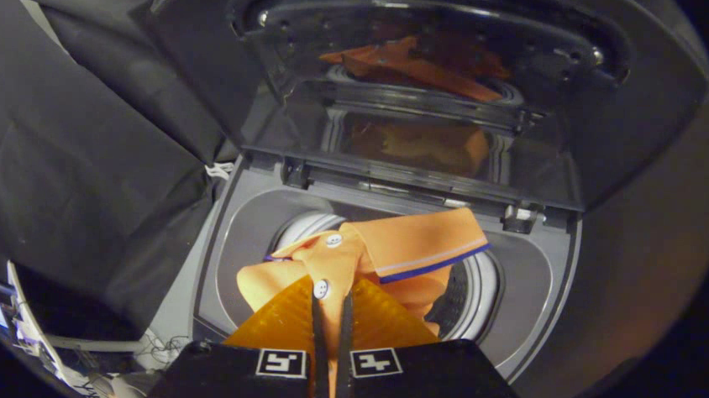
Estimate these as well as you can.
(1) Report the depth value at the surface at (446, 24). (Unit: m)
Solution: Around 0.080 m
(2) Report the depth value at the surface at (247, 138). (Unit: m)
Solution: Around 0.223 m
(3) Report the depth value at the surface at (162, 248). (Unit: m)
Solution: Around 0.867 m
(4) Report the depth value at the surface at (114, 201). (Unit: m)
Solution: Around 0.669 m
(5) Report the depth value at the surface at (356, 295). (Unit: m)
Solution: Around 0.118 m
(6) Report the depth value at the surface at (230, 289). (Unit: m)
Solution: Around 0.256 m
